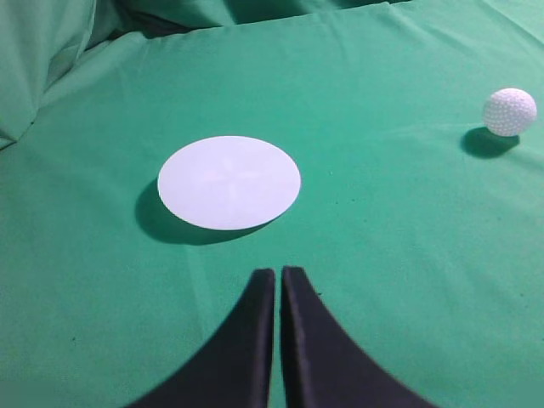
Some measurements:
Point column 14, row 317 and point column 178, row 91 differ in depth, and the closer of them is point column 14, row 317.
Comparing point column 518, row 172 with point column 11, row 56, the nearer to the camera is point column 518, row 172.
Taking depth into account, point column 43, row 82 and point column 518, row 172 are 450 millimetres apart.
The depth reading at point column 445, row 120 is 363 millimetres.
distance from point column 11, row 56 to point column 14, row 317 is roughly 254 millimetres
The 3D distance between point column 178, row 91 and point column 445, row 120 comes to 269 millimetres.
